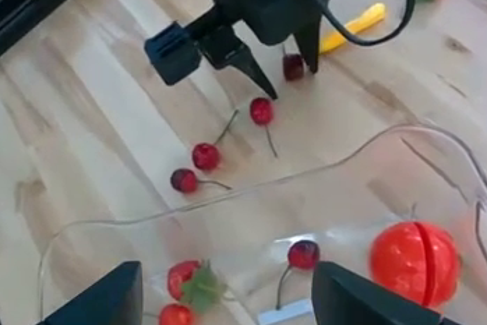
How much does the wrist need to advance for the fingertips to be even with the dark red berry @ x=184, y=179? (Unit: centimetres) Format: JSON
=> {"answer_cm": 26.4}
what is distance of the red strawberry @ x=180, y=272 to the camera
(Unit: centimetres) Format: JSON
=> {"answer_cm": 33.1}
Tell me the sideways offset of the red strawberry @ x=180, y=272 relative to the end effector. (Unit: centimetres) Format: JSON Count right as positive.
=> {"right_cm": -2.2}
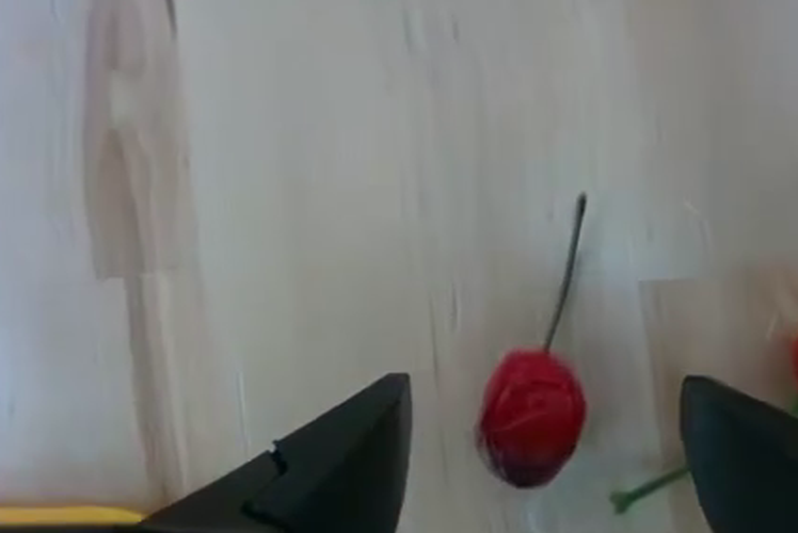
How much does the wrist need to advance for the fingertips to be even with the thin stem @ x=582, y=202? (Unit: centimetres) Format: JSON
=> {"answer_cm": 2.3}
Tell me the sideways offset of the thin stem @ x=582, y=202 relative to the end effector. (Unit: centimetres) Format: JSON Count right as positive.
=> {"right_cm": 0.8}
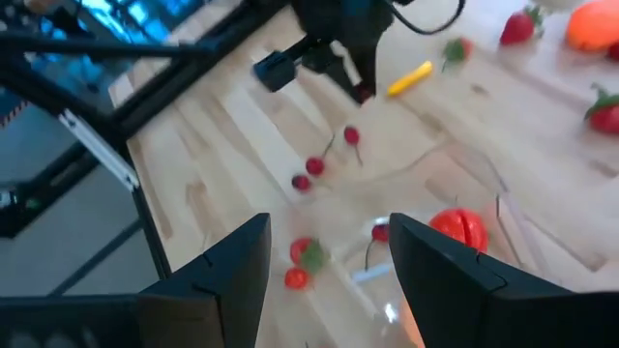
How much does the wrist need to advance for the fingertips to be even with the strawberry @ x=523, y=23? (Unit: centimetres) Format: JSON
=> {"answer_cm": 29.8}
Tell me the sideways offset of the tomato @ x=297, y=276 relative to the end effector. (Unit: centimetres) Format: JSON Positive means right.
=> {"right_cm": -2.2}
